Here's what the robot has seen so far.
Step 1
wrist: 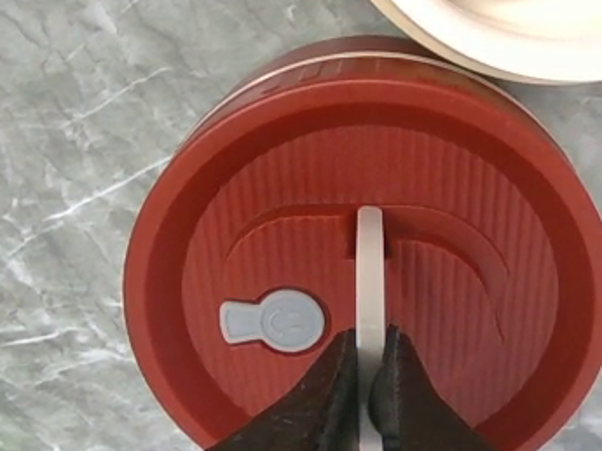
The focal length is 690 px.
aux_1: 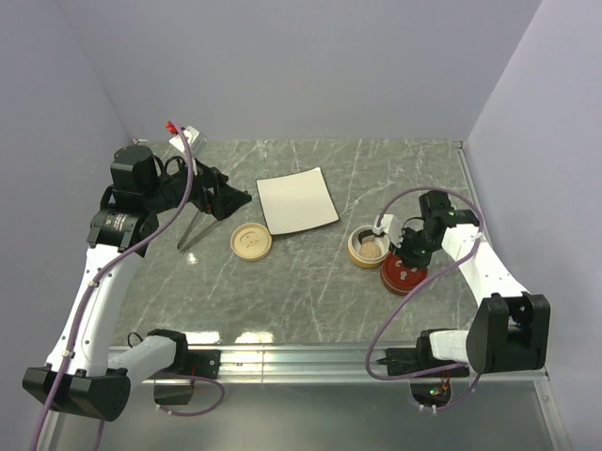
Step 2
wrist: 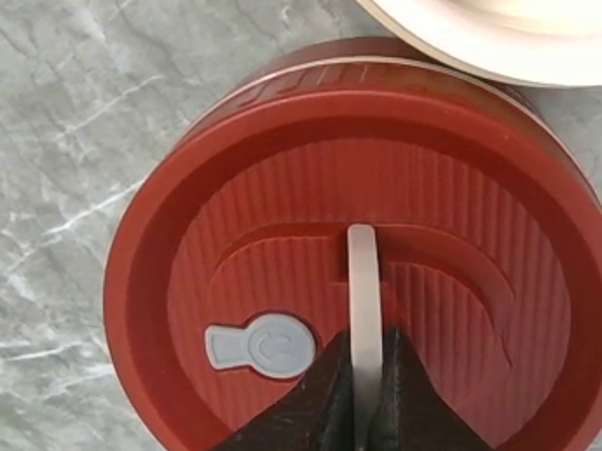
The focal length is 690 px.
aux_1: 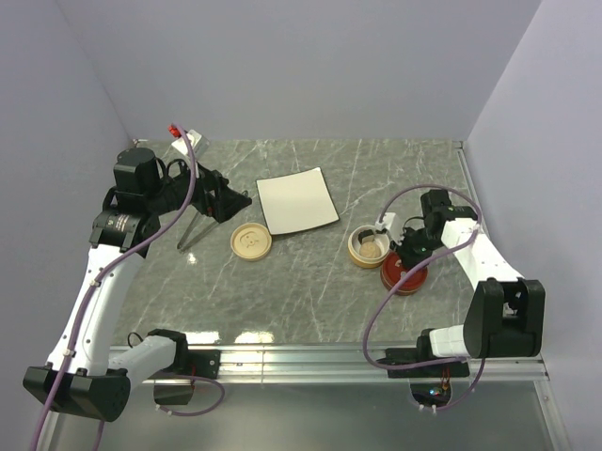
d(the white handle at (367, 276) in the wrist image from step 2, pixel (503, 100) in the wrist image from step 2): 4.5 centimetres
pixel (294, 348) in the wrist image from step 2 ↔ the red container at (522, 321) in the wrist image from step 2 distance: 5.1 centimetres
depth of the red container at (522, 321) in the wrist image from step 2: 14.6 centimetres
